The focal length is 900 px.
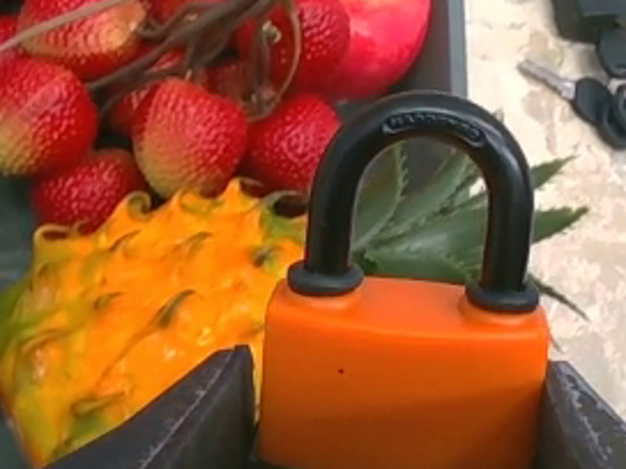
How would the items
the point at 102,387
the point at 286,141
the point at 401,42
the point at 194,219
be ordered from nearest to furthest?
the point at 102,387, the point at 194,219, the point at 286,141, the point at 401,42

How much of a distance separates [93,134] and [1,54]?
0.141ft

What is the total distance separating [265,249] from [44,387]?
6.6 centimetres

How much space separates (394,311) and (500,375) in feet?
0.058

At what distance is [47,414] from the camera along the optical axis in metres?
0.236

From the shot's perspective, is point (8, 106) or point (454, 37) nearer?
point (8, 106)

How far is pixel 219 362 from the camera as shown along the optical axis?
0.142m

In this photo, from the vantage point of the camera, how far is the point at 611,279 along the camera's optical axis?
0.444 meters

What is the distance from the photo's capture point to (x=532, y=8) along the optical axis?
488mm

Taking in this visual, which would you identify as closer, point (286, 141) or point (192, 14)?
point (192, 14)

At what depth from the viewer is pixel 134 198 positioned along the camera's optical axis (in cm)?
27.7

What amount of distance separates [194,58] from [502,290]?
0.655 ft

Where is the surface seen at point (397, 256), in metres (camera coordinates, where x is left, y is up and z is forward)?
(-0.027, -0.007, 0.283)

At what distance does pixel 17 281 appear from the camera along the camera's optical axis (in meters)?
0.264

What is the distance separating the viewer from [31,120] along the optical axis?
28.5cm

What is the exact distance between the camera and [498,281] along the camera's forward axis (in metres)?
0.126

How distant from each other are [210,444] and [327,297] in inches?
1.04

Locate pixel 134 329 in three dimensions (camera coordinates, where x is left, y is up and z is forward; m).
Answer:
(0.045, -0.024, 0.237)

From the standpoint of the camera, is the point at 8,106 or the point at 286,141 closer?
the point at 8,106

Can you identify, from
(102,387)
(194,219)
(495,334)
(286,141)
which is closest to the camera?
(495,334)

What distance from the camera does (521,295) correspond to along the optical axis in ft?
0.417

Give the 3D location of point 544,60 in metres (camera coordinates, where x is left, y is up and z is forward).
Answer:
(-0.126, 0.095, 0.477)

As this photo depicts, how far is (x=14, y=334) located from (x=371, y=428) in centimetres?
14.4
